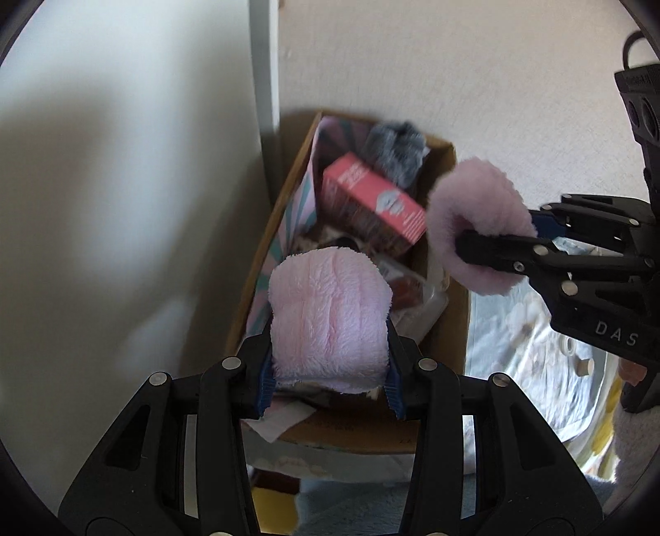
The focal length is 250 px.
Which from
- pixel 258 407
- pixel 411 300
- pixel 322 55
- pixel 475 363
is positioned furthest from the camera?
pixel 475 363

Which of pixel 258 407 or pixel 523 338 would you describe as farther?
pixel 523 338

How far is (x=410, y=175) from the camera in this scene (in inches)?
9.35

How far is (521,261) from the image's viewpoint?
119 millimetres

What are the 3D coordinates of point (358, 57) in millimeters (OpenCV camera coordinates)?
(34, -237, 221)

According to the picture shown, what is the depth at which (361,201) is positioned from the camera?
23.2cm

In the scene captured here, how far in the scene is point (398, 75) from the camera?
0.747ft

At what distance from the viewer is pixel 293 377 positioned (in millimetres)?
83

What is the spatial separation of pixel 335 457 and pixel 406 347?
0.663 feet

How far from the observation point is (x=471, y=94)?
0.691ft

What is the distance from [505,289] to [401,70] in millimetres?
254

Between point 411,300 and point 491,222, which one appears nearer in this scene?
point 491,222

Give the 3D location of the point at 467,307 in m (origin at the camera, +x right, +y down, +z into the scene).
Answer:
(0.108, 0.036, 0.173)

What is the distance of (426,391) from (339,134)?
0.286m

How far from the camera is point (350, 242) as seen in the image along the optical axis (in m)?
0.261

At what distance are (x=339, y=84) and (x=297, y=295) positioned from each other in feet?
0.938

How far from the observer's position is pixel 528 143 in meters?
0.222

